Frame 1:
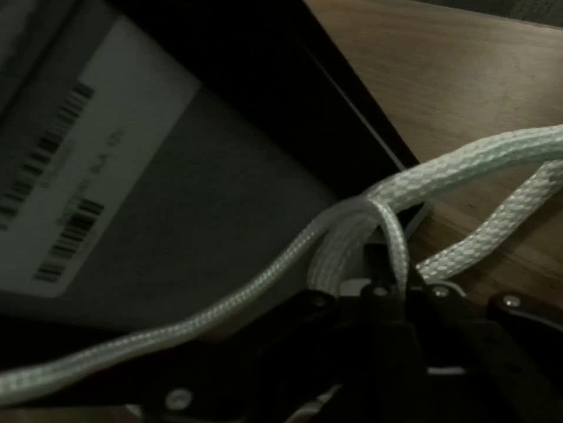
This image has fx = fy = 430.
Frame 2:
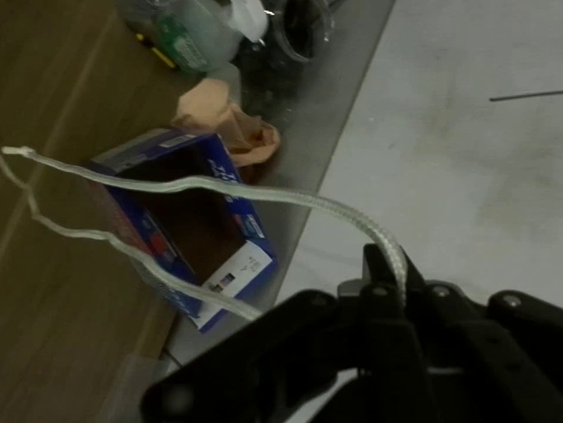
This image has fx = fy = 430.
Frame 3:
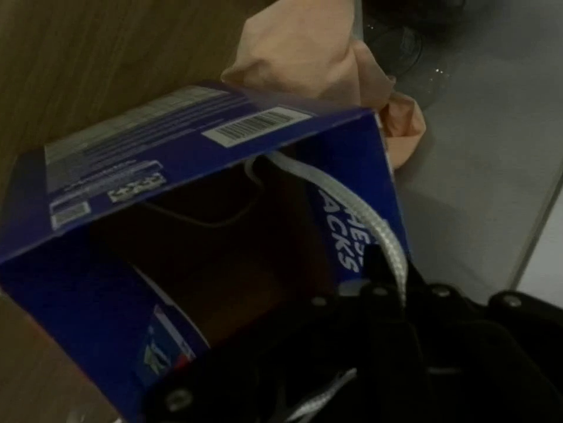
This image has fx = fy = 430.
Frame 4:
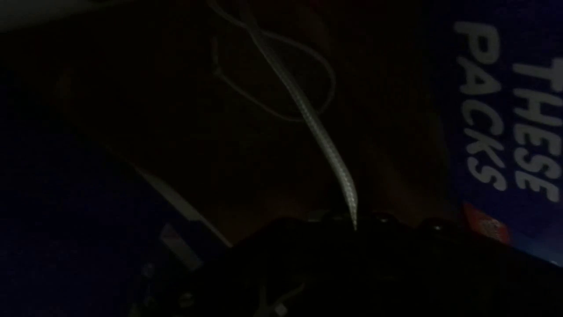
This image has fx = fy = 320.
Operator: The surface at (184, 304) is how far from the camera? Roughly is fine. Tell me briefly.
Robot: About 83 millimeters.
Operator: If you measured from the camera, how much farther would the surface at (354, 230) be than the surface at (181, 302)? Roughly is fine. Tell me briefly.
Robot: Around 38 millimeters deeper.
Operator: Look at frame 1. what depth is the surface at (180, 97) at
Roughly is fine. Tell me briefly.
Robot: 116 millimeters, roughly.
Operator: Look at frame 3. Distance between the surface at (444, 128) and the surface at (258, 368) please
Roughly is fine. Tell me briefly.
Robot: roughly 389 millimeters
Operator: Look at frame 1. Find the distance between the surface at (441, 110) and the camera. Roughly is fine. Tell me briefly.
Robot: 260 millimeters from the camera.
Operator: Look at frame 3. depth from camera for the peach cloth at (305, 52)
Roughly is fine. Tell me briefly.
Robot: 358 millimeters from the camera.
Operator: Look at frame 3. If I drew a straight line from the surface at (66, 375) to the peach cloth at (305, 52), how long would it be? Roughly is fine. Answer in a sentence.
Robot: I'd say 361 millimeters.
